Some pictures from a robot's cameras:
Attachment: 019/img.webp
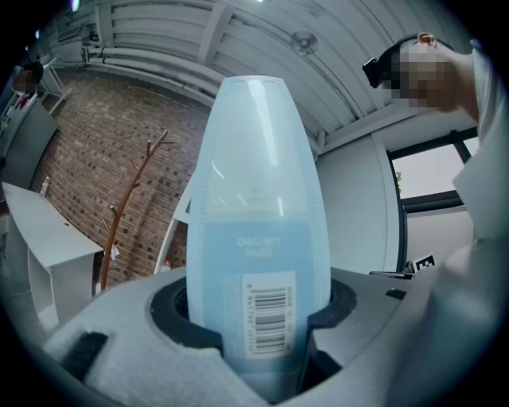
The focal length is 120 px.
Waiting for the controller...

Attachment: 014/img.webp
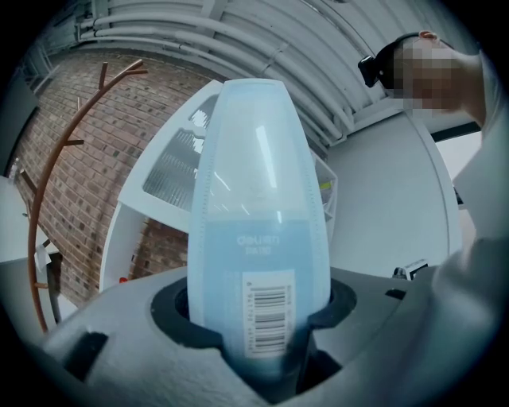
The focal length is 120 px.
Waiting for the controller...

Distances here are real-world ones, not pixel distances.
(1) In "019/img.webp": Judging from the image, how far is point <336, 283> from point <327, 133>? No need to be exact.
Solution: 201 centimeters
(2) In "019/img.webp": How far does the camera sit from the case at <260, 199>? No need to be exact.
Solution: 7 centimeters
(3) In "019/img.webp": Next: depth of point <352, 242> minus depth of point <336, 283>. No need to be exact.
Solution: 85 centimeters
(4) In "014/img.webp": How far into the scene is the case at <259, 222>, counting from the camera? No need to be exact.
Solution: 7 centimeters
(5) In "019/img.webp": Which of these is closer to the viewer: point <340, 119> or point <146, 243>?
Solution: point <146, 243>
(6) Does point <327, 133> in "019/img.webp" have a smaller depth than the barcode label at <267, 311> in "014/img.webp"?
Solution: no
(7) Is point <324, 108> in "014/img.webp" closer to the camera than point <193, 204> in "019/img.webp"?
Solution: no
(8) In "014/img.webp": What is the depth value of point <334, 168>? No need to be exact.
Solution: 124 centimeters
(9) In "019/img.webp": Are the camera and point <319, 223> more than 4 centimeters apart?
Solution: yes
